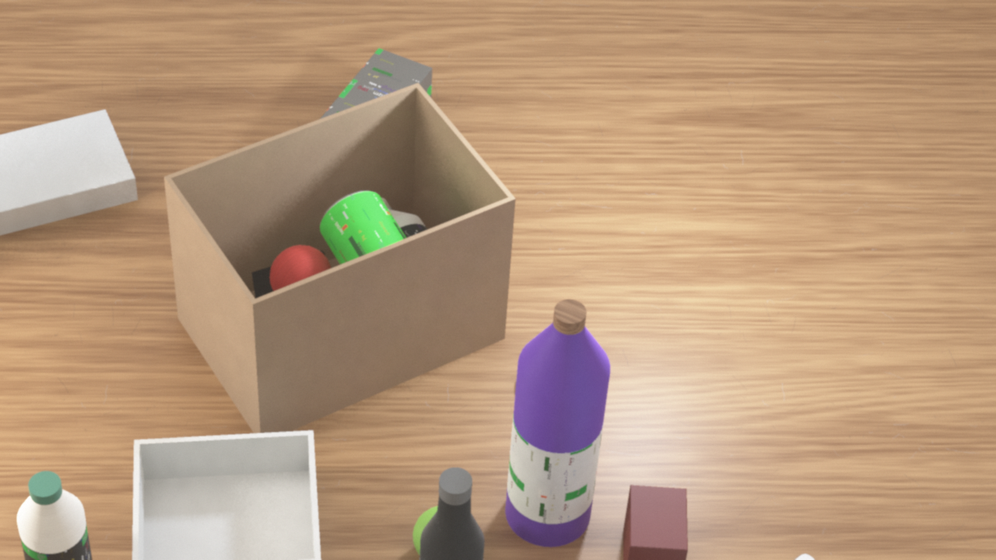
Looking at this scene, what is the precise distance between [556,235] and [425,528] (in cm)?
56.3

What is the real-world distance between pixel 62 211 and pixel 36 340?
0.602 feet

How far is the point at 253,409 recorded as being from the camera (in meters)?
2.15

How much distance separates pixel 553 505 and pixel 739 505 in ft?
0.72

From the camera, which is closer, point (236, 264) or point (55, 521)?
point (55, 521)

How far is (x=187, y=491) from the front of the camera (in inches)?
83.62

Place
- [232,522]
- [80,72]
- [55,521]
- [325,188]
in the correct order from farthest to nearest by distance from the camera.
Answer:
[80,72], [325,188], [232,522], [55,521]

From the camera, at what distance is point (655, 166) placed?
2.48m

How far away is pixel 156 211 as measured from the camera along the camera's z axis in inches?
94.23

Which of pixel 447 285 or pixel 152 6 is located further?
pixel 152 6

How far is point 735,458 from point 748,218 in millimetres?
358

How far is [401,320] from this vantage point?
2.16 meters

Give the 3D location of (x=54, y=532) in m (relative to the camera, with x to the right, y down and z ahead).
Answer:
(-0.413, 0.235, 1.934)

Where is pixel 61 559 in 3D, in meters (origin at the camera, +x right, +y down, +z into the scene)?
(-0.412, 0.264, 1.959)

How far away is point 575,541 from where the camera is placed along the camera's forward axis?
2.11 metres

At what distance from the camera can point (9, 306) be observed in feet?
7.50

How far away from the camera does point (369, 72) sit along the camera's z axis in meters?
2.46

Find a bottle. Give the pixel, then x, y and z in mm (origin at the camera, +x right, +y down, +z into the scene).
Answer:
(557, 430), at (56, 142, 1962)
